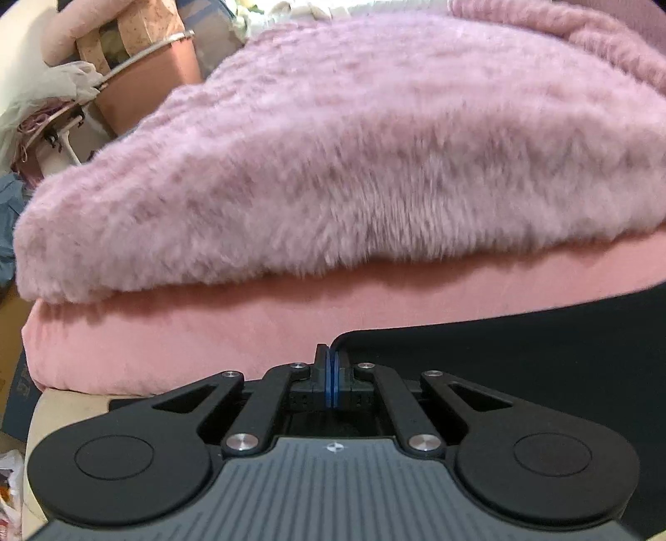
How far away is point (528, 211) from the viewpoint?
0.173 m

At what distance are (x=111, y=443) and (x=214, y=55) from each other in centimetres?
196.1

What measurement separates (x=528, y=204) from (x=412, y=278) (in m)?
0.095

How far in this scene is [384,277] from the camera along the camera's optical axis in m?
0.204

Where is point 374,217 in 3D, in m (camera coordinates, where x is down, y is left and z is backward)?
(-0.035, -0.023, -0.177)

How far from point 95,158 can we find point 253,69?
1.929 ft

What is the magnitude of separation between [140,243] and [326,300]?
13.5 cm

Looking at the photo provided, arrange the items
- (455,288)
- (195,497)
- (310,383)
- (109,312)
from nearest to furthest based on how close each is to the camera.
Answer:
(195,497), (310,383), (455,288), (109,312)

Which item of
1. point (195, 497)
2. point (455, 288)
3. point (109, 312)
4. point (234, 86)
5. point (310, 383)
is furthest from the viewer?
point (234, 86)

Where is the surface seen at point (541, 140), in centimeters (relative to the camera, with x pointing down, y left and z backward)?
(-9.0, -13.6, -15.6)

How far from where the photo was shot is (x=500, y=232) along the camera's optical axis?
179 mm

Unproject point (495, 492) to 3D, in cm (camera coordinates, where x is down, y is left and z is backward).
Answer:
(3.9, -2.9, -4.1)

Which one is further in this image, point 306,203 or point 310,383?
point 306,203

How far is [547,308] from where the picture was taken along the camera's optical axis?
0.184 metres

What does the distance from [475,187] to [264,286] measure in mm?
152

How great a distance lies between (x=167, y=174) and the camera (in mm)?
177

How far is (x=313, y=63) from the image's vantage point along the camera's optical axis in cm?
49.4

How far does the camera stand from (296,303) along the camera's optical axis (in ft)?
0.679

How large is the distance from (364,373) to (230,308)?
135mm

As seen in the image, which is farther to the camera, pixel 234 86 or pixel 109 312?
pixel 234 86

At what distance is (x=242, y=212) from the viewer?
0.586 ft

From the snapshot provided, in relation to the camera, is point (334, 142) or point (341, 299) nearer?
point (334, 142)

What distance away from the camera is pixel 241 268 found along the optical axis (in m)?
0.192
